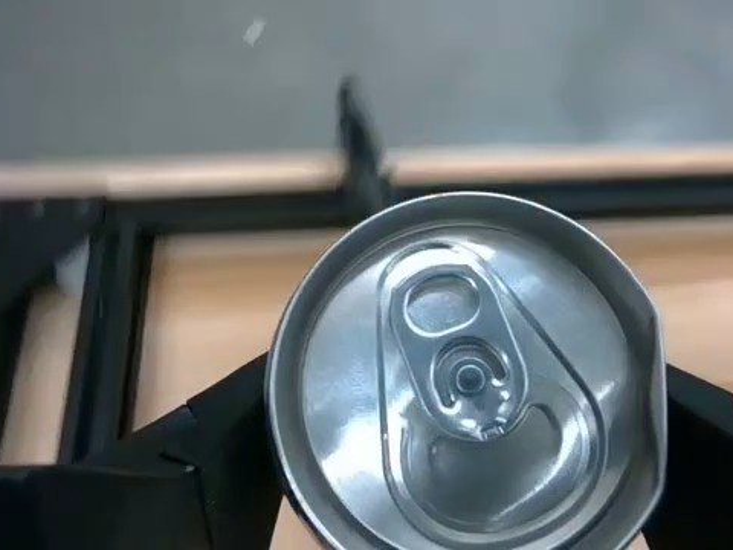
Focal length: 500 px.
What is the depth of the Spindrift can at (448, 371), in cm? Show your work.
Physical span ≈ 5.8 cm
Opposite edges: (269, 371), (663, 371)
Span in pixels = 663 − 269 = 394 px
Distance from the camera = focal length × physical span ÷ span in pixels = 500 × 5.8 ÷ 394 = 7.4 cm
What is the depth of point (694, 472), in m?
0.072
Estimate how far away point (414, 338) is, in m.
0.074
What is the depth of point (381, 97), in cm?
125.1
